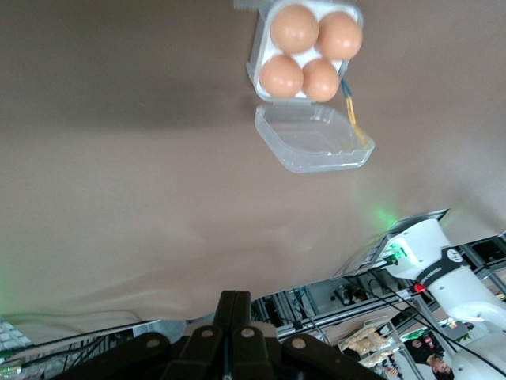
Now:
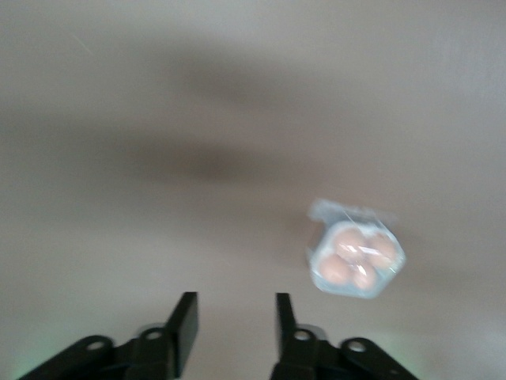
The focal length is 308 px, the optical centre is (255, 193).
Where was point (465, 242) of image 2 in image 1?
[449, 20]
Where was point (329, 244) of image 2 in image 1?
[269, 39]
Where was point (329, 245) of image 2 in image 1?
[269, 41]
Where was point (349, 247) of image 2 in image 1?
[294, 33]
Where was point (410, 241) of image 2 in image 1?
[380, 28]
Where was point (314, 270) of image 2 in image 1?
[258, 87]
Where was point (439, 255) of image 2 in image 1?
[416, 46]
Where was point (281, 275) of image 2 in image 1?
[221, 109]
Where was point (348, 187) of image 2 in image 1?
out of view
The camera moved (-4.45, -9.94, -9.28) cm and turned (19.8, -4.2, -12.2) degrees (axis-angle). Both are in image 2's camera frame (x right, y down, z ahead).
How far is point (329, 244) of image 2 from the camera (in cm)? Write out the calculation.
Same point in image 1: (269, 39)
Lens distortion: small
Without the rotation = (269, 39) rotated by (-19.8, 4.2, 12.2) degrees = (308, 163)
Parallax in y = 163 - 244 = -81 px
Pixels from centre = 163 - 193 = -30 px
Depth = (focal length * move down - pixels from centre * move ahead) / parallax = (308 * (-9.94) - (-30) * (-9.28)) / (-81) = (-3061.52 - 278.4) / (-81) = -3339.92 / (-81) = 41.2 cm
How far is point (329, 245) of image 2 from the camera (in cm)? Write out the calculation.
Same point in image 1: (269, 41)
Lens distortion: small
Without the rotation = (269, 41) rotated by (-19.8, 4.2, 12.2) degrees = (308, 165)
Parallax in y = 165 - 245 = -80 px
Pixels from centre = 165 - 193 = -28 px
Depth = (focal length * move down - pixels from centre * move ahead) / parallax = (308 * (-9.94) - (-28) * (-9.28)) / (-80) = (-3061.52 - 259.84) / (-80) = -3321.36 / (-80) = 41.5 cm
